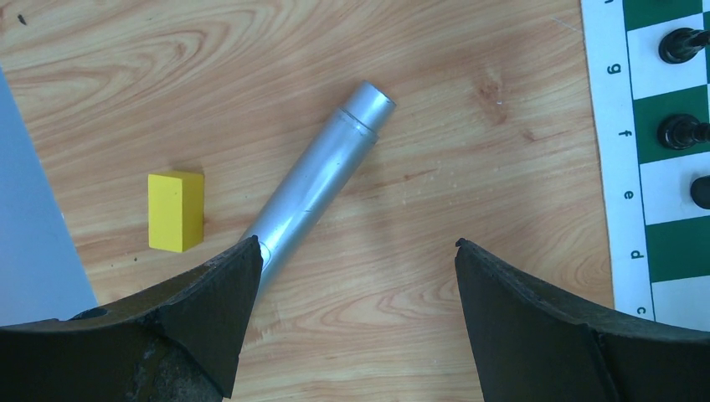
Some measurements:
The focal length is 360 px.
Would the board at x=646, y=90 remain out ahead of the end effector after it moves 20 cm forward? (yes/no)
Answer: no
hey which is nearer the gripper tips, the yellow block or the silver metal tube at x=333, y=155?
Answer: the silver metal tube
How far ahead of the fingertips, in the direction they point, is the black pawn at x=686, y=41?
Answer: about 10.1 cm
